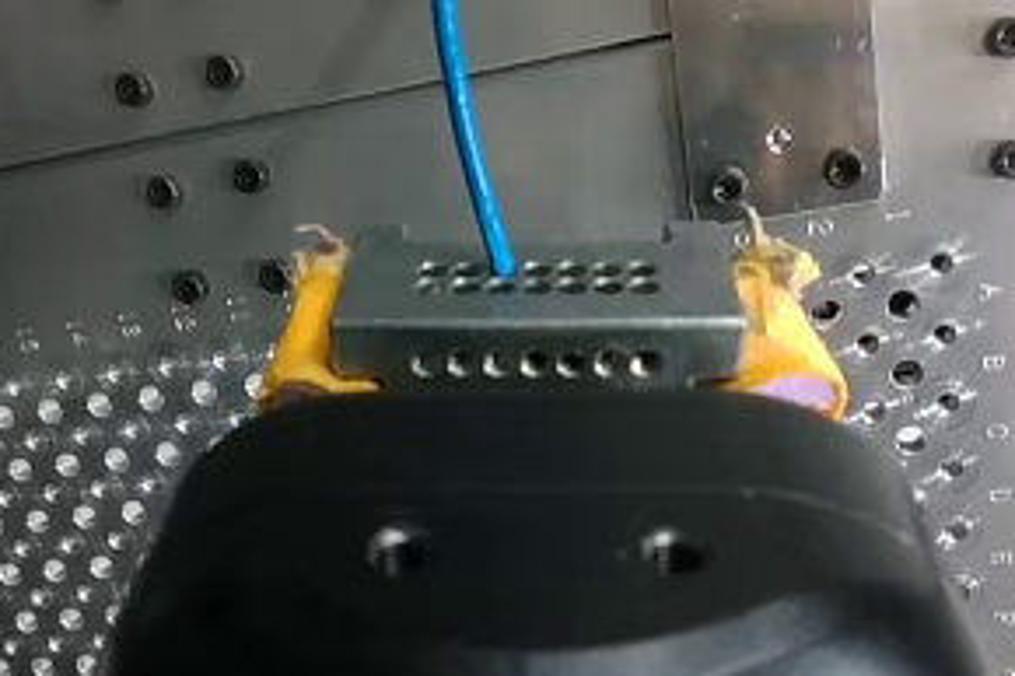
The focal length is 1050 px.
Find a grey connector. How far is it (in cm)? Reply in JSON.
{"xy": [540, 345], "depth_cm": 12.0}
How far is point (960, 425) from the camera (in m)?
0.30
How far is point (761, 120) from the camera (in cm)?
28.3
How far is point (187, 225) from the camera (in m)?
0.33
